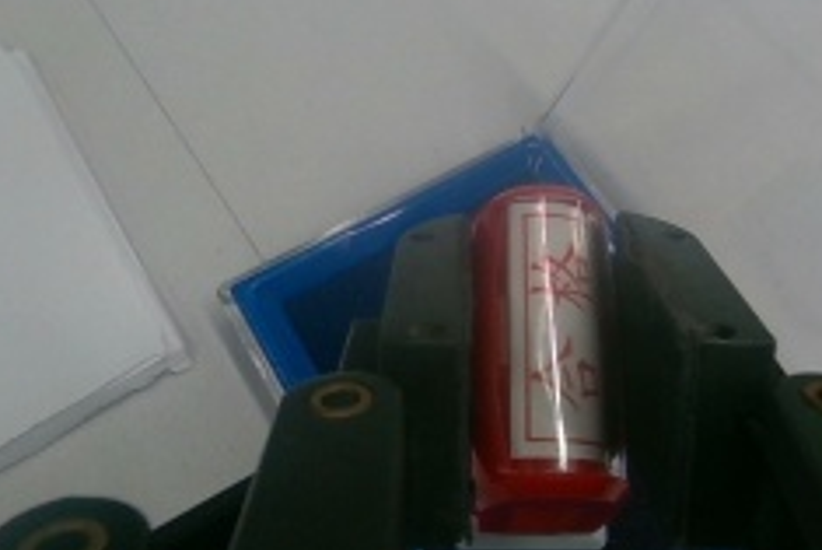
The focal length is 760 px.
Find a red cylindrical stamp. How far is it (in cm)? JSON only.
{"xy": [550, 485], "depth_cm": 8.9}
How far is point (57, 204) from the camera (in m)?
0.18
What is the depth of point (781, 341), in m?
0.18
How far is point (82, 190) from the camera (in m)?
0.18
